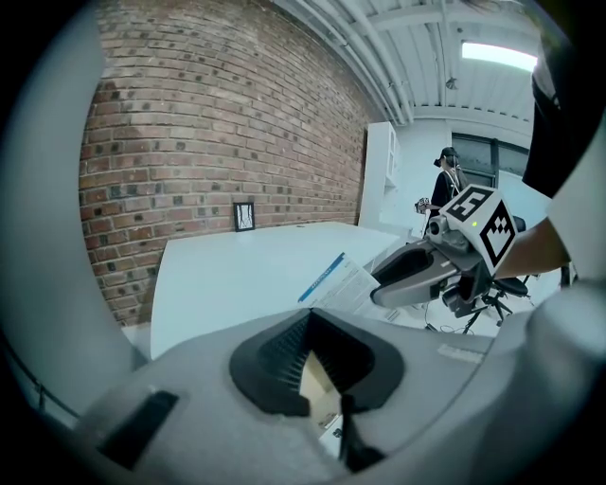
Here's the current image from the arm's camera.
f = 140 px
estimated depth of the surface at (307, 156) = 95 cm
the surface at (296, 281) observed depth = 34 cm
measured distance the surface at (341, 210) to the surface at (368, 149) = 84 cm
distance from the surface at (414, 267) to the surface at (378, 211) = 151 cm
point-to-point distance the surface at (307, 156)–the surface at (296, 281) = 93 cm
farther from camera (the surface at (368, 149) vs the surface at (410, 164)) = the surface at (410, 164)
